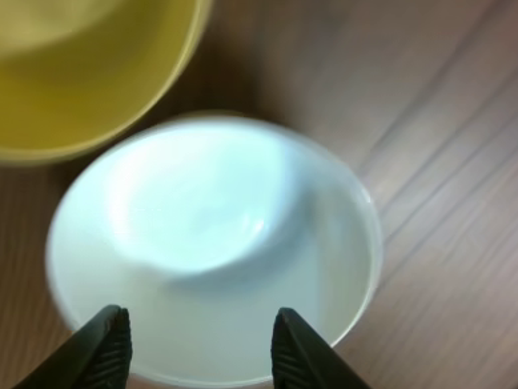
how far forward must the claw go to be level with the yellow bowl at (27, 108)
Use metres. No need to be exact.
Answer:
0.08 m.
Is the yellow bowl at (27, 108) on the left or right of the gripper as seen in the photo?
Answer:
Left.
